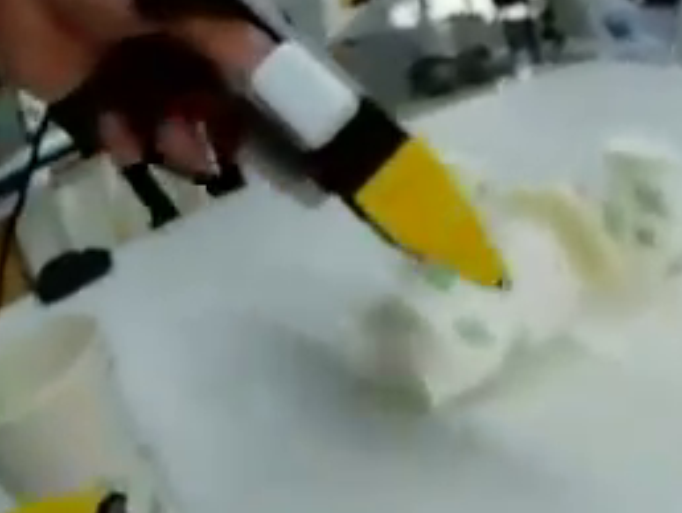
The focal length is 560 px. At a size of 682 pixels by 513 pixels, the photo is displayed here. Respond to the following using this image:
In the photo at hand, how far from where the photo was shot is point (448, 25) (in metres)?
5.187

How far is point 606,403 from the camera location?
212 mm

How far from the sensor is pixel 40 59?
0.586ft

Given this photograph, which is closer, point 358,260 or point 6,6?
point 6,6

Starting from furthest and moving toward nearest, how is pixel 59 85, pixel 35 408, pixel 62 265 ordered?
pixel 62 265
pixel 59 85
pixel 35 408

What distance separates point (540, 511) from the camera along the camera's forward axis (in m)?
0.174

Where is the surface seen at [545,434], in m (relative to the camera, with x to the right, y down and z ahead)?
(0.081, 0.073, 0.207)

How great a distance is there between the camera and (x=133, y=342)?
399 millimetres

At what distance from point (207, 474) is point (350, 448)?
0.070 metres

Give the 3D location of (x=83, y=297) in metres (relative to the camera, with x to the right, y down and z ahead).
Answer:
(-0.262, 0.040, 0.524)

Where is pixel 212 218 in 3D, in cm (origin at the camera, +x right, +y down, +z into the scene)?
(-15.2, -4.4, 65.1)

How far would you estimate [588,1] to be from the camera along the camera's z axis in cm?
198.7

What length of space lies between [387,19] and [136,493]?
18.978 ft

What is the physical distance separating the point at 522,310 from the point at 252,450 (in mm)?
140

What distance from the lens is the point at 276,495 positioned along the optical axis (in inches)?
8.71

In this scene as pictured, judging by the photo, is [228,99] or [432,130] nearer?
[228,99]

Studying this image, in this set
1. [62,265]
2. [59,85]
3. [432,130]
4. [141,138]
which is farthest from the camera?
[432,130]

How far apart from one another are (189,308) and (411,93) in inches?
206.46

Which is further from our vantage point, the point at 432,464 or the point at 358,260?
the point at 358,260

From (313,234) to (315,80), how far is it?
1.141 feet

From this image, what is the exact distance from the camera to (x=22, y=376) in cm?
19.1

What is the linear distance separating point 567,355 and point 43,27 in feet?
0.867

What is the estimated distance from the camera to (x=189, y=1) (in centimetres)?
16.2
